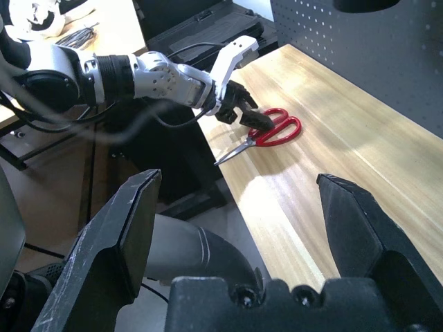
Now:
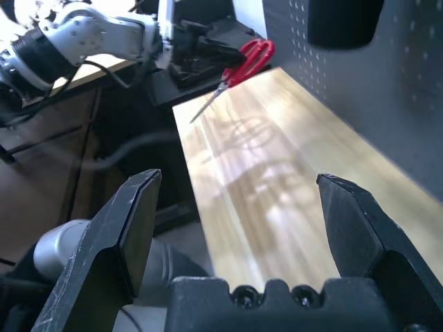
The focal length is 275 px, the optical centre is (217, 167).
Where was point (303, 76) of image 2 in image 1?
[315, 49]
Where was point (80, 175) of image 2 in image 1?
[94, 174]
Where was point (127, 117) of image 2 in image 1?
[138, 111]
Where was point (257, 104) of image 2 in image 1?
[271, 83]
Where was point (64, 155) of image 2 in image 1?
[75, 157]
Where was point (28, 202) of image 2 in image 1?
[46, 206]
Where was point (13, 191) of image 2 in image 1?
[30, 197]
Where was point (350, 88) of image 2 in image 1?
[369, 54]
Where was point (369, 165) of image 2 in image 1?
[395, 129]
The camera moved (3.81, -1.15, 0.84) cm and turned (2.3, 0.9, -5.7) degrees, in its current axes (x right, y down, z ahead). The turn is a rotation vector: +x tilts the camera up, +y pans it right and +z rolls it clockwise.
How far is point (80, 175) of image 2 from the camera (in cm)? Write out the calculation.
Match in image 1: (94, 174)
Lens distortion: small
Corrected for the turn = (94, 174) rotated by (-2.3, -0.9, 5.7) degrees = (88, 173)
Shift in x = 88 - 80 = 8 px, too small to triangulate
Depth ≈ 158.7 cm
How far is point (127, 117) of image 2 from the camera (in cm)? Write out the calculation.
Match in image 1: (138, 111)
Lens distortion: small
Corrected for the turn = (138, 111) rotated by (-2.3, -0.9, 5.7) degrees = (139, 114)
Shift in x = 139 - 127 = 12 px
Pixels from centre = 139 - 217 = -78 px
Depth = (focal length · move right - pixels from centre · move ahead) / shift = (275 · 3.81 - (-78) · 0.84) / 12 = (1047.75 - (-65.52)) / 12 = 1113.27 / 12 = 92.8 cm
